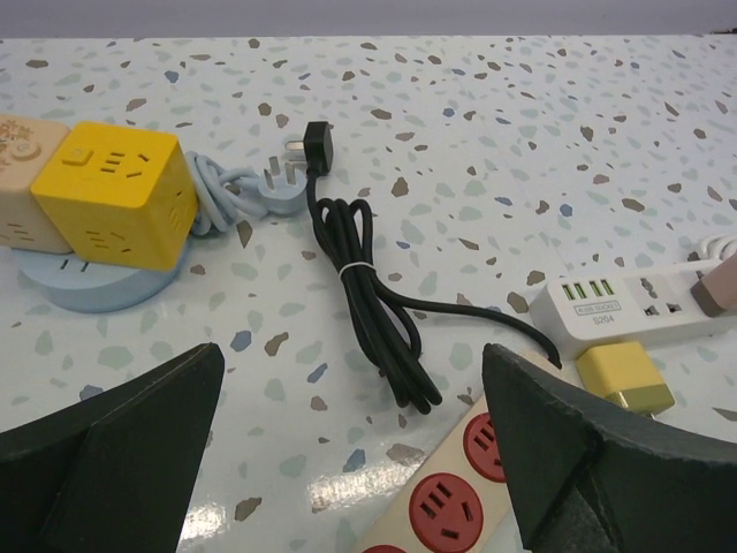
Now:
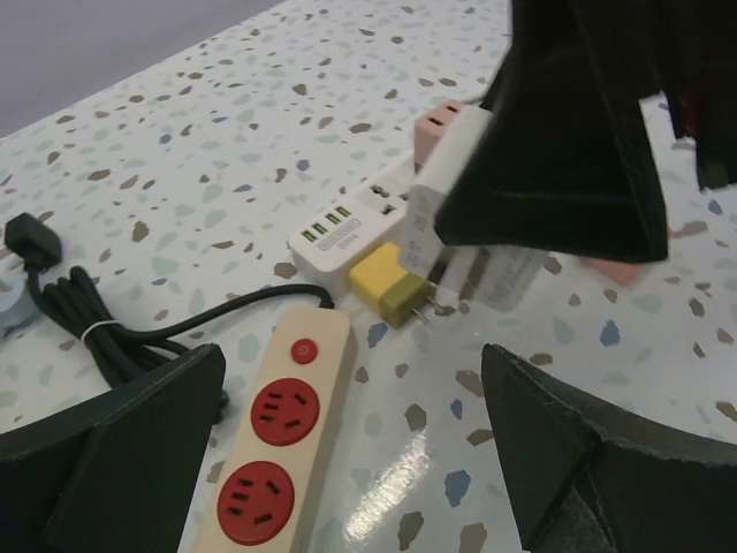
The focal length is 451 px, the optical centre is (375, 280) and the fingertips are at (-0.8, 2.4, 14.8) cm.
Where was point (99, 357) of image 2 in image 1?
[355, 294]
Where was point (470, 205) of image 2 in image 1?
out of view
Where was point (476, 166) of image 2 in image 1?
out of view
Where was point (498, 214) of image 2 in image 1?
out of view
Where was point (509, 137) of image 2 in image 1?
out of view
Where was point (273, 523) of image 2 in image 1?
[457, 544]
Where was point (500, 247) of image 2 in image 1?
out of view
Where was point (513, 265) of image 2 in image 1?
out of view
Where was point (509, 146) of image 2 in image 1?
out of view
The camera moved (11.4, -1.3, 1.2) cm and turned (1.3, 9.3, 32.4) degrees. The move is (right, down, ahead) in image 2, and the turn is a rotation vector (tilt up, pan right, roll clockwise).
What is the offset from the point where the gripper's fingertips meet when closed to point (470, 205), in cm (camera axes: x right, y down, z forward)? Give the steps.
Same point in image 1: out of view, so can't triangulate
Estimated depth: about 15.6 cm
Right of the camera = (x - centre x) * depth / focal length = (470 - 375) * 15.6 / 451 = 3.3 cm
Down from the camera = (y - centre y) * depth / focal length = (205 - 280) * 15.6 / 451 = -2.6 cm
Offset = (right, down, depth) - fingertips = (3.3, -2.6, 15.6) - (-0.8, 2.4, 14.8) = (4.1, -5.0, 0.8) cm
If I closed now, would that point be between the fingertips? no
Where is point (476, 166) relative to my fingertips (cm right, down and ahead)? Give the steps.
Same point in image 1: out of view, so can't triangulate
Estimated depth: about 14.3 cm
Right of the camera = (x - centre x) * depth / focal length = (476 - 375) * 14.3 / 451 = 3.2 cm
Down from the camera = (y - centre y) * depth / focal length = (166 - 280) * 14.3 / 451 = -3.6 cm
Offset = (right, down, depth) - fingertips = (3.2, -3.6, 14.3) - (-0.8, 2.4, 14.8) = (4.0, -6.0, -0.5) cm
If I closed now, would that point be between the fingertips? no
